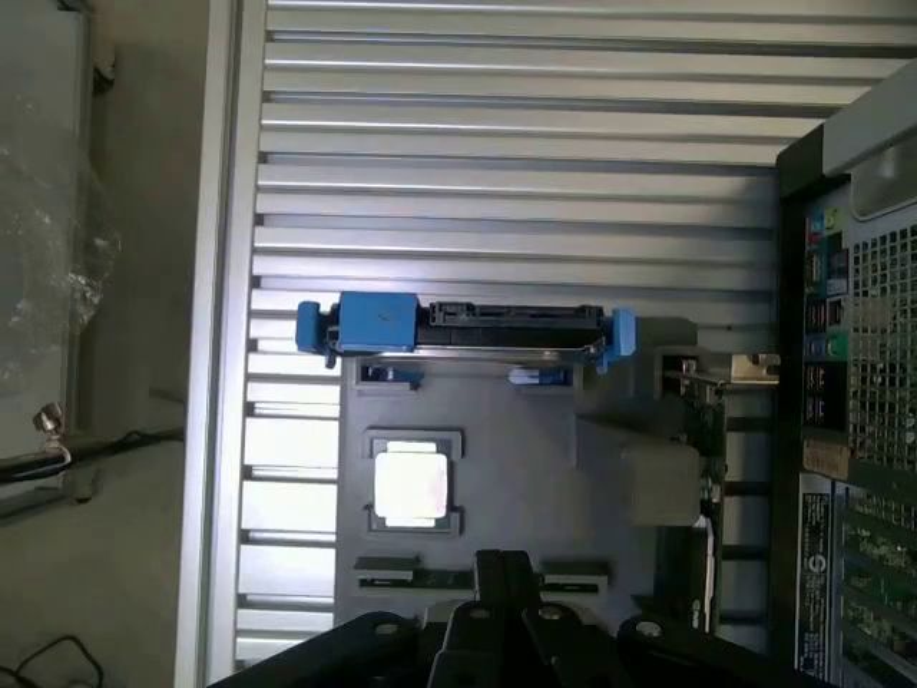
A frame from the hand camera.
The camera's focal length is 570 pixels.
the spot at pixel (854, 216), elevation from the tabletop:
2.4 inches.
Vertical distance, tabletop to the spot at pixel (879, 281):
3.0 inches.
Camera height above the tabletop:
13.7 inches.
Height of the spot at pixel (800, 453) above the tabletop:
0.7 inches.
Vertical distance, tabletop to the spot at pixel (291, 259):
0.0 inches.
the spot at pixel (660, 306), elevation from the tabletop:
0.0 inches.
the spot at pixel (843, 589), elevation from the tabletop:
1.0 inches.
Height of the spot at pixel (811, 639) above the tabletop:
0.6 inches.
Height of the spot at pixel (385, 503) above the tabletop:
0.9 inches.
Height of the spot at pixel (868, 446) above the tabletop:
2.7 inches.
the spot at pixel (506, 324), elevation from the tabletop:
6.1 inches.
